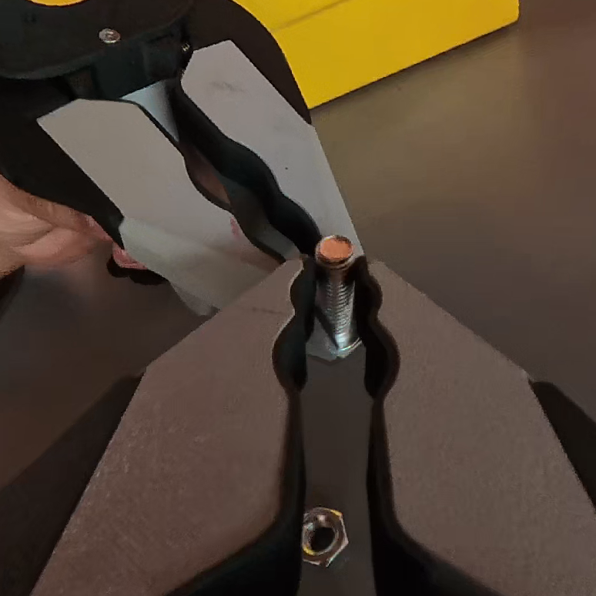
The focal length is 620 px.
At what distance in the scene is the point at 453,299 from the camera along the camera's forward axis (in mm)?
236

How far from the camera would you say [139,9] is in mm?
196

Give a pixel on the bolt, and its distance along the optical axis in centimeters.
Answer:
(335, 308), 15.1 centimeters

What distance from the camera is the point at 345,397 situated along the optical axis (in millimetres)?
224

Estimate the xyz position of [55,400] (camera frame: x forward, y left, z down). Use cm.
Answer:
(27.4, 10.3, 4.4)

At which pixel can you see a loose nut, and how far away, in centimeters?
(321, 534), 19.3 centimeters

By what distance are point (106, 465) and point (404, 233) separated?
8.08 inches

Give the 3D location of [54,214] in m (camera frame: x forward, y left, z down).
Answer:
(0.227, 0.085, -0.029)

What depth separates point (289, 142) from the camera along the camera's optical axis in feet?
0.592

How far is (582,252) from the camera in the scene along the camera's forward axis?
229 millimetres

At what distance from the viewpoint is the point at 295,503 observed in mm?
75

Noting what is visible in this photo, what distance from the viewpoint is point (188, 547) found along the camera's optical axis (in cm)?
7.0

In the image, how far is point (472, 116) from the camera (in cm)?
30.4
